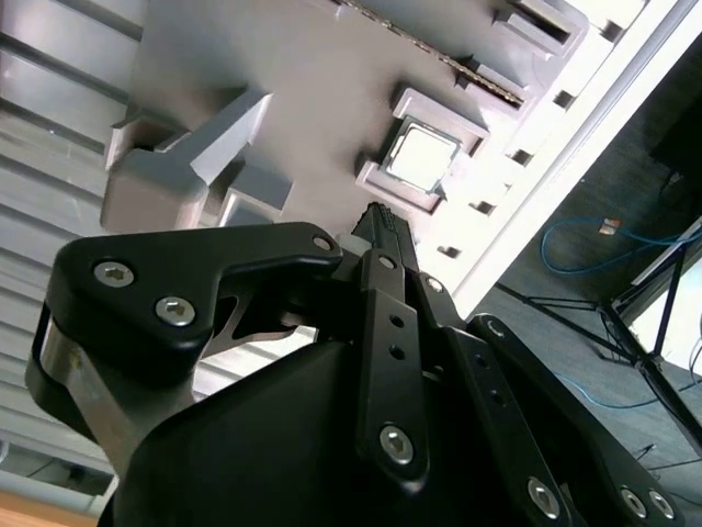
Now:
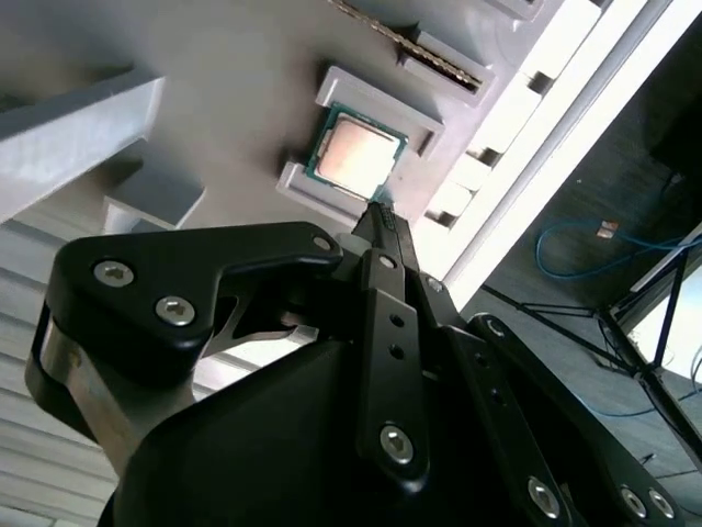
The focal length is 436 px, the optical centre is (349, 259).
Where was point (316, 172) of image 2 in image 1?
[388, 170]
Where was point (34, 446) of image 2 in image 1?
hidden
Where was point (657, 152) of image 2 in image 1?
[657, 153]
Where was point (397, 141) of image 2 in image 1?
[454, 145]
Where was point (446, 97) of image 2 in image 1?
[493, 111]
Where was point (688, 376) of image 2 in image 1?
[686, 367]
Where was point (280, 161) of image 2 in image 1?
[357, 161]
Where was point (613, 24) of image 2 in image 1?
[623, 54]
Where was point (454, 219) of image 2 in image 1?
[492, 207]
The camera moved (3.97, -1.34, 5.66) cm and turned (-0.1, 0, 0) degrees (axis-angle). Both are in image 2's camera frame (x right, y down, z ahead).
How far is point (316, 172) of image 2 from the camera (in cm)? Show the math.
In image 1: (388, 170)
Lens distortion: small
With the camera's turn undone = (388, 170) rotated by (0.1, 0, 0) degrees = (388, 169)
Parallax in x = 388 - 316 = 72 px
Pixels from centre = 388 - 349 = 39 px
Depth = (focal length × move right - pixels from centre × move ahead) / parallax = (436 × 3.97 - 39 × 5.66) / 72 = (1730.92 - 220.74) / 72 = 1510.18 / 72 = 21.0 cm
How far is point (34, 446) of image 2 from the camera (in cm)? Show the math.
In image 1: hidden, so can't triangulate
Depth by eye ≈ 36.5 cm
